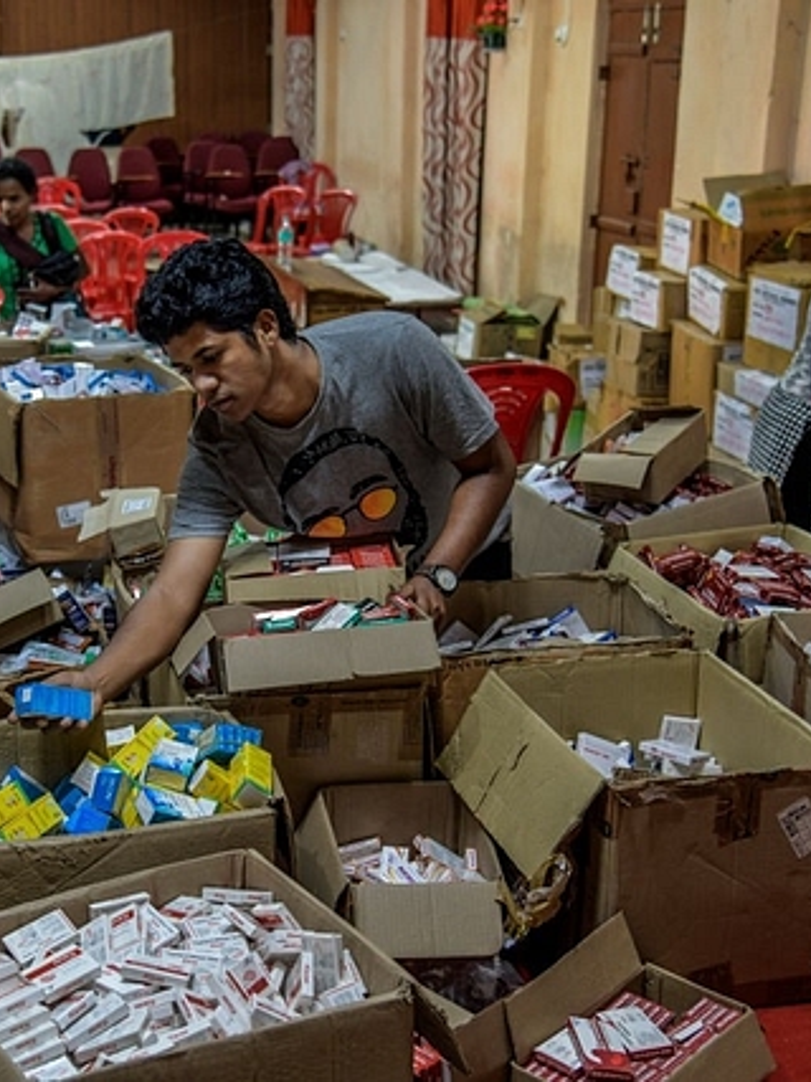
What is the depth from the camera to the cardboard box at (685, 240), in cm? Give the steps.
Opposite edges: (682, 207), (682, 273)
Actual size across the line of sight ≈ 28.1 cm
Apparent size = 273 - 207 = 66 px
Focal length ≈ 1460 px
Distance = focal length · actual size / apparent size = 1460 · 28.1 / 66 = 621.6 cm
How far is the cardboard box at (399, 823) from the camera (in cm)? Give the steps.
Opposite edges: (295, 871), (501, 871)
Actual size across the line of sight ≈ 31.6 cm
Apparent size = 501 - 295 = 206 px
Distance = focal length · actual size / apparent size = 1460 · 31.6 / 206 = 224.0 cm
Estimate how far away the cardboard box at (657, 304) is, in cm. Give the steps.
Opposite edges: (620, 302), (686, 301)
Actual size across the line of sight ≈ 28.7 cm
Apparent size = √((686 - 620)² + (302 - 301)²) = 66 px
Distance = focal length · actual size / apparent size = 1460 · 28.7 / 66 = 634.9 cm
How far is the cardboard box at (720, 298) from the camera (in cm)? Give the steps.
Opposite edges: (716, 270), (716, 337)
Actual size across the line of sight ≈ 26.8 cm
Apparent size = 337 - 270 = 67 px
Distance = focal length · actual size / apparent size = 1460 · 26.8 / 67 = 584.0 cm
